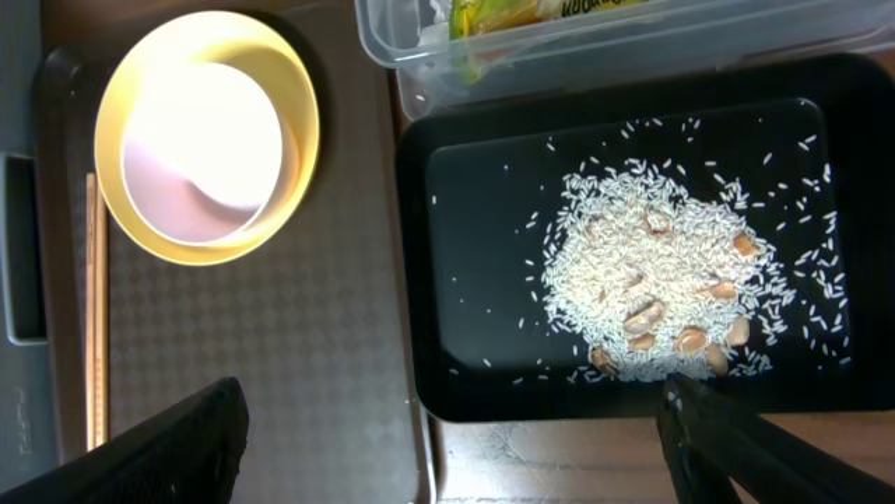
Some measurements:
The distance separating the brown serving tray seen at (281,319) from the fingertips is 27 cm.
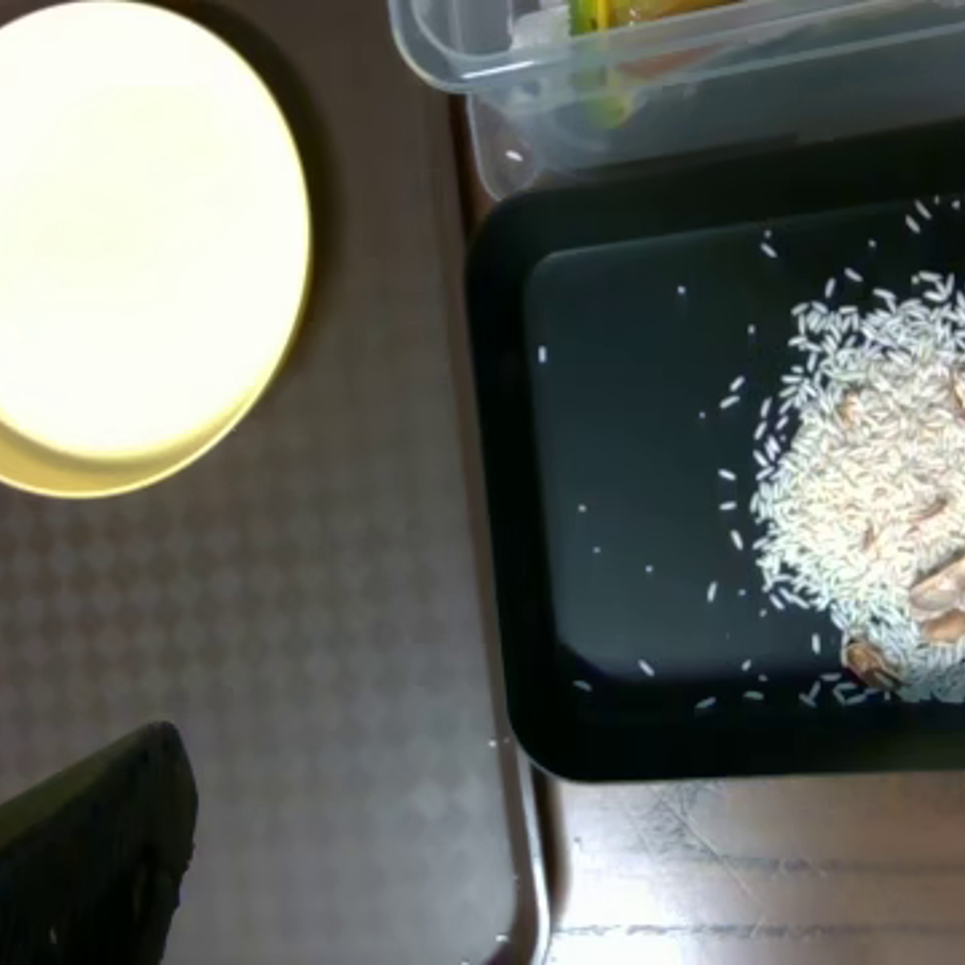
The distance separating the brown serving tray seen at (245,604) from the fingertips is 27 cm.
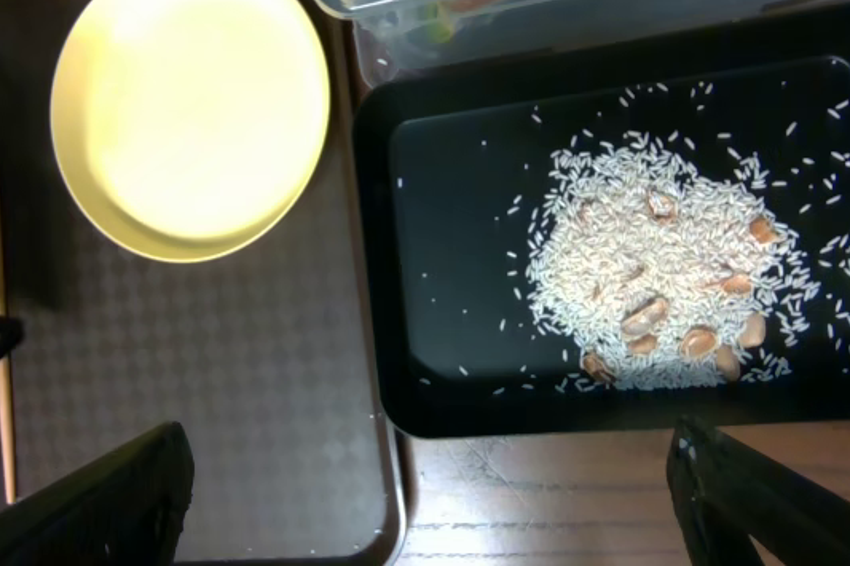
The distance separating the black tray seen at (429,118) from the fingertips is 24 cm.
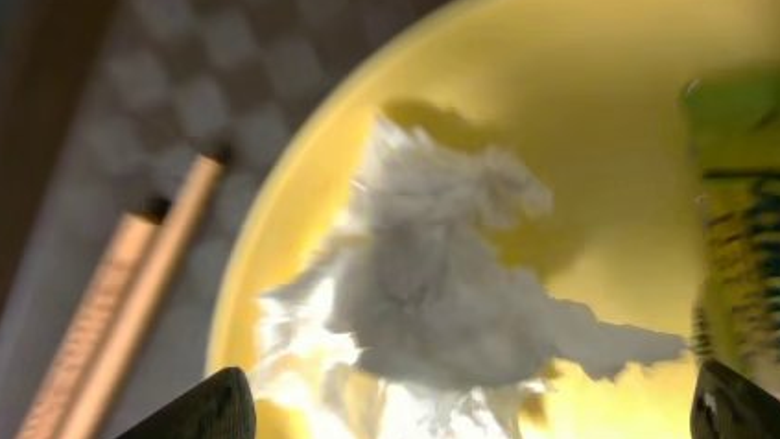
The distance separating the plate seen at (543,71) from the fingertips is 7 cm.
